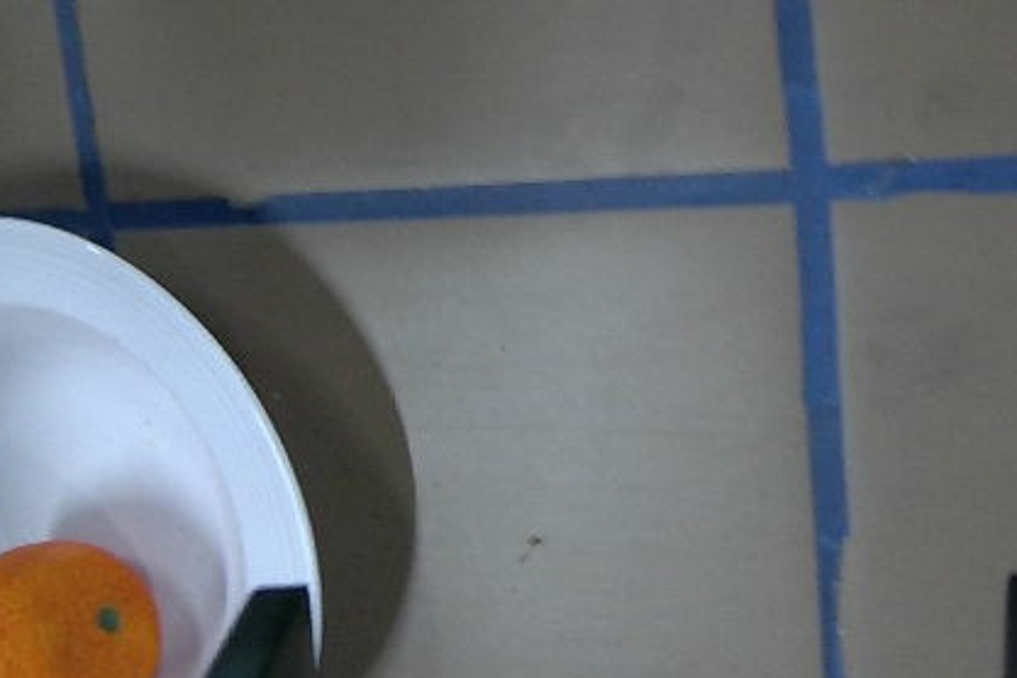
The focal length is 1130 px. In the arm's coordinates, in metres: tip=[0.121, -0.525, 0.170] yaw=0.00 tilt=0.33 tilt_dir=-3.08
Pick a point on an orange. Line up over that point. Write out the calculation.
Orange: pixel (35, 657)
Going straight down, the gripper lands at: (806, 337)
Offset right in the picture: about -0.232 m
Offset up in the picture: about -0.106 m
Picture right, in the arm's axes = (cos(yaw), sin(yaw)) = (cos(0.00), sin(0.00)) = (1.000, 0.000)
Picture up, in the arm's axes = (-sin(yaw), cos(yaw)) = (0.000, 1.000)
Move = offset right * picture right + offset up * picture up = -0.232 * (1.000, 0.000) + (-0.106) * (0.000, 1.000) = (-0.232, -0.106) m
New position = tip + move = (0.121, -0.525) + (-0.232, -0.106) = (-0.111, -0.631) m
Length of the move = sqrt((-0.232)^2 + (-0.106)^2) = 0.255 m
Already lined up (within 0.02 m)? 0.255 >= 0.02, so no
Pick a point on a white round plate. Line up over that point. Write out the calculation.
White round plate: pixel (13, 391)
Going straight down, the gripper lands at: (806, 337)
Offset right in the picture: about -0.283 m
Offset up in the picture: about -0.038 m
Picture right, in the arm's axes = (cos(yaw), sin(yaw)) = (cos(0.00), sin(0.00)) = (1.000, 0.000)
Picture up, in the arm's axes = (-sin(yaw), cos(yaw)) = (0.000, 1.000)
Move = offset right * picture right + offset up * picture up = -0.283 * (1.000, 0.000) + (-0.038) * (0.000, 1.000) = (-0.283, -0.038) m
New position = tip + move = (0.121, -0.525) + (-0.283, -0.038) = (-0.162, -0.563) m
Length of the move = sqrt((-0.283)^2 + (-0.038)^2) = 0.286 m
Already lined up (within 0.02 m)? 0.286 >= 0.02, so no
